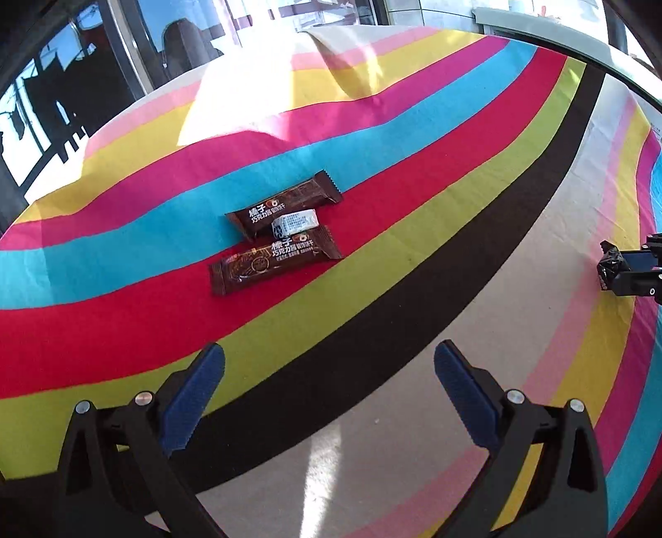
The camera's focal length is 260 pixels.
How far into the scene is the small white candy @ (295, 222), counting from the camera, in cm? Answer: Its depth is about 18.8 cm.
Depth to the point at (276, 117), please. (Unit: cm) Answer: The point at (276, 117) sits about 21.1 cm away.
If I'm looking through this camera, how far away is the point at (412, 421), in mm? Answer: That's 109 mm.
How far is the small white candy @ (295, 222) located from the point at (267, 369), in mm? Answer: The distance is about 106 mm.
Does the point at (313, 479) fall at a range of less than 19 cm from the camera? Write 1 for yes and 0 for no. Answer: 1
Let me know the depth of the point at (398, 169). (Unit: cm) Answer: It's roughly 24.7 cm from the lens.
